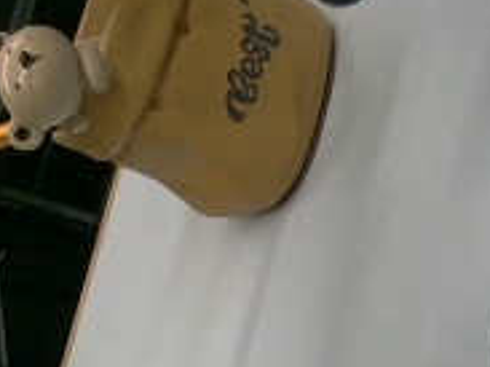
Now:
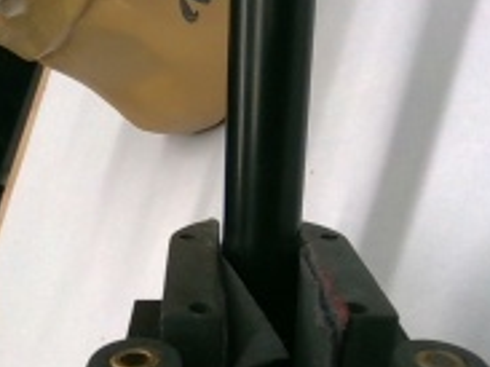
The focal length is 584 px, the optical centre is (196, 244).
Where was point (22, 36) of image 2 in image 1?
[88, 145]
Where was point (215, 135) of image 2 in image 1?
[273, 217]
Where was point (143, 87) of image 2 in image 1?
[199, 180]
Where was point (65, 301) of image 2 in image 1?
out of view
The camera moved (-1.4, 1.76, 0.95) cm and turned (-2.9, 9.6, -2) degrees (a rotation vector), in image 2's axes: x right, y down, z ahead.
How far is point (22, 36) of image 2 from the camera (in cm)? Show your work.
Same point in image 1: (88, 145)
Lens distortion: small
Corrected for the turn = (88, 145) rotated by (2.9, -9.6, 2) degrees = (-15, 103)
Parallax in y = 103 - 36 = 67 px
Pixels from centre = 103 - 244 = -141 px
Depth = (focal length × move down - pixels from centre × move ahead) / parallax = (584 × 1.76 - (-141) × 0.95) / 67 = (1027.84 - (-133.95)) / 67 = 1161.79 / 67 = 17.3 cm
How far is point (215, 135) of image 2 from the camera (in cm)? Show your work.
Same point in image 1: (273, 217)
Lens distortion: small
Corrected for the turn = (273, 217) rotated by (2.9, -9.6, 2) degrees = (176, 189)
Parallax in y = 189 - 135 = 54 px
Pixels from centre = 189 - 244 = -55 px
Depth = (focal length × move down - pixels from centre × move ahead) / parallax = (584 × 1.76 - (-55) × 0.95) / 54 = (1027.84 - (-52.25)) / 54 = 1080.09 / 54 = 20.0 cm
